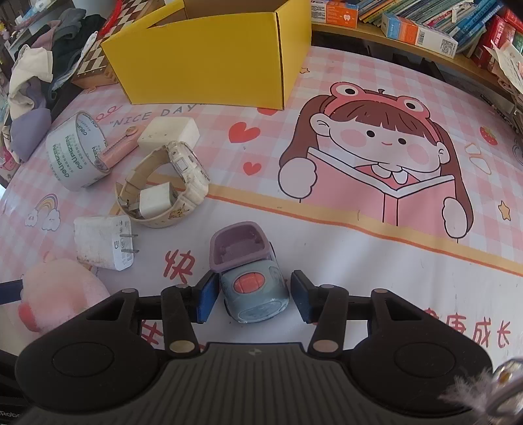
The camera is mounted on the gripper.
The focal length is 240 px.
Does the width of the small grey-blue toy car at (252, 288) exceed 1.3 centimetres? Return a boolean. True
